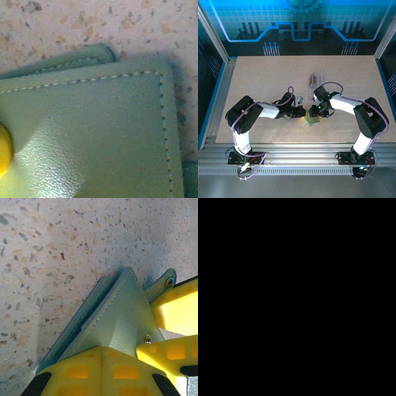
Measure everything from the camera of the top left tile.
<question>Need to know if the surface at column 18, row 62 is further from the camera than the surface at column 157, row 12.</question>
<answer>yep</answer>
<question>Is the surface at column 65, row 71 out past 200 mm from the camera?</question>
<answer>nope</answer>
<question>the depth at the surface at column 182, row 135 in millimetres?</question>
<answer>84 mm</answer>
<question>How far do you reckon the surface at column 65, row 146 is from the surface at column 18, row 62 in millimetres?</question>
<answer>34 mm</answer>
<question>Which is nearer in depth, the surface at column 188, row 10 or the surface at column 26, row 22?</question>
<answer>the surface at column 188, row 10</answer>
